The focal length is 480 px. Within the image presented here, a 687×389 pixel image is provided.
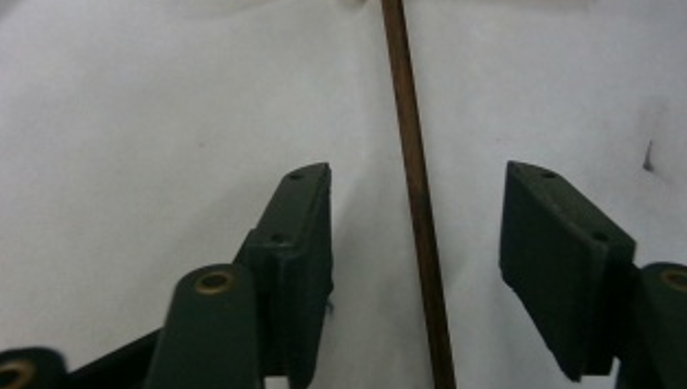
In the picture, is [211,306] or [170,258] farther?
[170,258]

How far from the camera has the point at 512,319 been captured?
12.0cm

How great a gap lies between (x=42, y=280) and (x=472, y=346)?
10.6 centimetres

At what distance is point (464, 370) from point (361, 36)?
0.095m

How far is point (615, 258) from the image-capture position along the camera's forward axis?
6.6cm

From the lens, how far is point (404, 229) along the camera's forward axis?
0.408 feet

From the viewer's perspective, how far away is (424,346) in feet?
0.387

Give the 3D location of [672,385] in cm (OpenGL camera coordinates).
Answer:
(3.8, -2.2, -5.3)

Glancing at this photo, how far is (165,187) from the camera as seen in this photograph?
0.126 metres

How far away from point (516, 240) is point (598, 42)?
0.085 meters

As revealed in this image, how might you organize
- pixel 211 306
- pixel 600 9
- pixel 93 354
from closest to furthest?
pixel 211 306
pixel 93 354
pixel 600 9

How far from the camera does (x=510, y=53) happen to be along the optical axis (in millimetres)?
136

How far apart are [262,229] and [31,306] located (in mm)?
78

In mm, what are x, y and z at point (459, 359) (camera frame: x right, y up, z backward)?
(29, -40, -117)

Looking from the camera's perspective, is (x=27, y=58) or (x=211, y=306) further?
(x=27, y=58)

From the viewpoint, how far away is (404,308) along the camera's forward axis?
0.120 metres

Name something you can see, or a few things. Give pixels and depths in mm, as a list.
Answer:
- thin brown chopstick [413,176]: 127 mm

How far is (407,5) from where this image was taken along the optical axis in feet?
0.457
